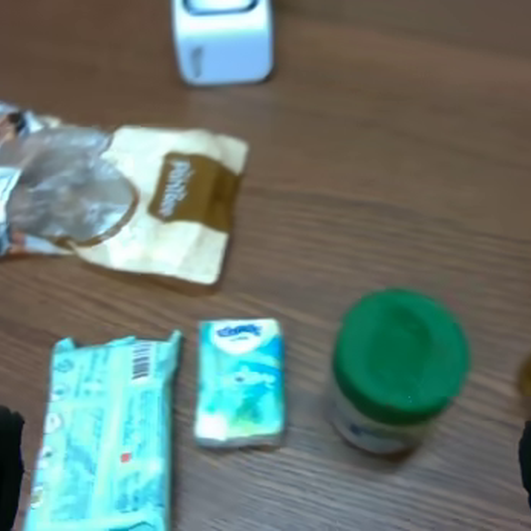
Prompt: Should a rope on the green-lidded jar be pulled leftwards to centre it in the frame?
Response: yes

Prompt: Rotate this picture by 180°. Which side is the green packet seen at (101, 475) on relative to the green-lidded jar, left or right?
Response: right

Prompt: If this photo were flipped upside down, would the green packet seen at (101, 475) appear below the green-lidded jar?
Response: no

